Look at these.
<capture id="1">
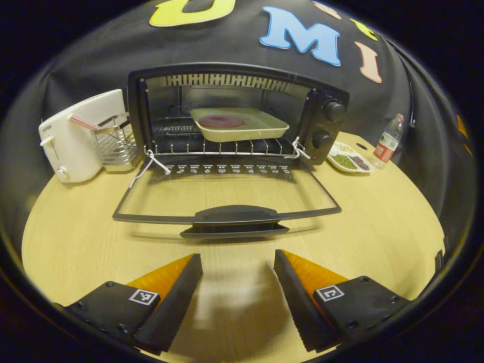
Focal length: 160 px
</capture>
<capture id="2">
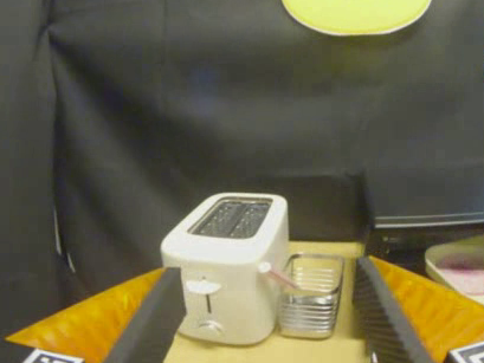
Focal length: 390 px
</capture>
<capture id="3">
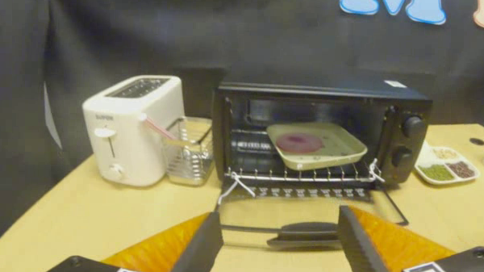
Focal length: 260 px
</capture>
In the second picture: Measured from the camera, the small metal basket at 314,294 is 0.46 m away.
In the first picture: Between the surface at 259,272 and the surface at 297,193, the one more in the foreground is the surface at 259,272.
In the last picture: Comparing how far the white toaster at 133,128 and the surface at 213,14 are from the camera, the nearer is the white toaster at 133,128.
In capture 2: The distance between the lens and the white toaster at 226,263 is 0.41 m.
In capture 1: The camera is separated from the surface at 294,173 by 0.30 m.
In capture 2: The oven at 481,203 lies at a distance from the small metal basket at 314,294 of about 0.24 m.
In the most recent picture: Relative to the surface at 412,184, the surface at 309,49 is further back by 0.23 m.
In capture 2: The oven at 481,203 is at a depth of 0.40 m.
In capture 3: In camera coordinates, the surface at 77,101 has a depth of 0.76 m.
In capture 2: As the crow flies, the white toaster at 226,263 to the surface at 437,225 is 0.23 m.
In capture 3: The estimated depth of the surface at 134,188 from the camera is 0.45 m.
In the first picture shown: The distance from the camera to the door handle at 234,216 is 0.16 m.
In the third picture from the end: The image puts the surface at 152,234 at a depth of 0.17 m.
